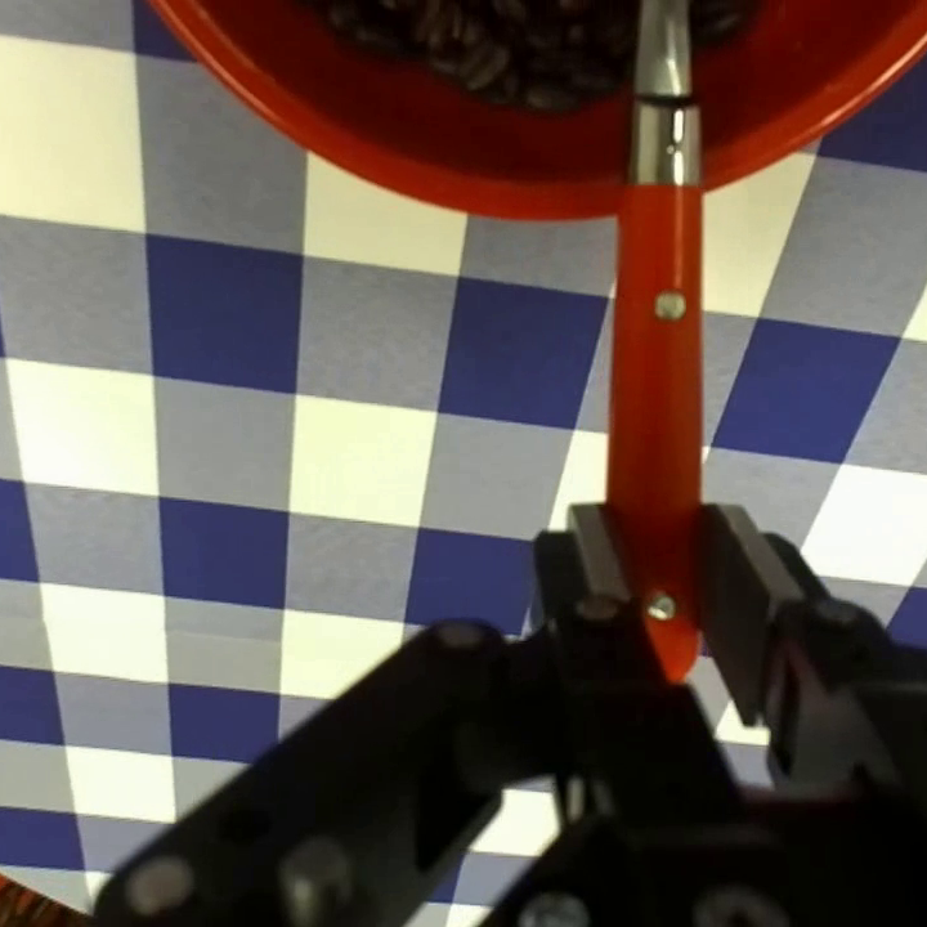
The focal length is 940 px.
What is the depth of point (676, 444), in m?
0.160
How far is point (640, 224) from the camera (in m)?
0.158
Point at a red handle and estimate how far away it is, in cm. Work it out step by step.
Location: (654, 452)
Edge pixels: (609, 431), (701, 433)
Span in the image = sqrt((701 - 609)^2 + (433 - 431)^2) = 92 px
Real span: about 1.5 cm
Depth = focal length * real span / span in the image = 940 * 1.5 / 92 = 15.3 cm
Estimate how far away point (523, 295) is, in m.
0.251
